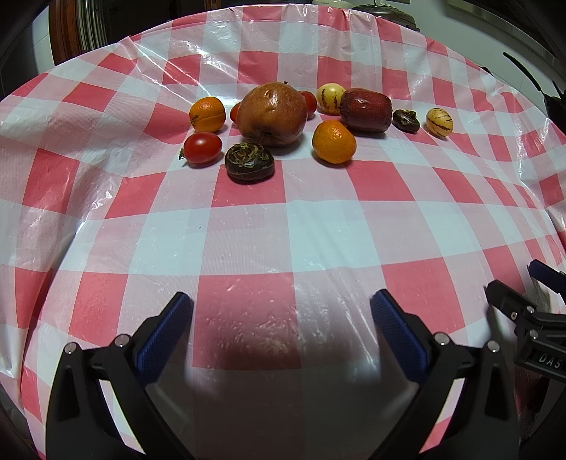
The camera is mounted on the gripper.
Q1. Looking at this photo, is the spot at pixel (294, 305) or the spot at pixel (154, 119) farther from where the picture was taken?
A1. The spot at pixel (154, 119)

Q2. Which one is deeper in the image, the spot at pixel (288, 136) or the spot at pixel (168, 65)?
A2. The spot at pixel (168, 65)

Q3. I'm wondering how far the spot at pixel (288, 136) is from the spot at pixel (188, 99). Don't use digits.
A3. Seven inches

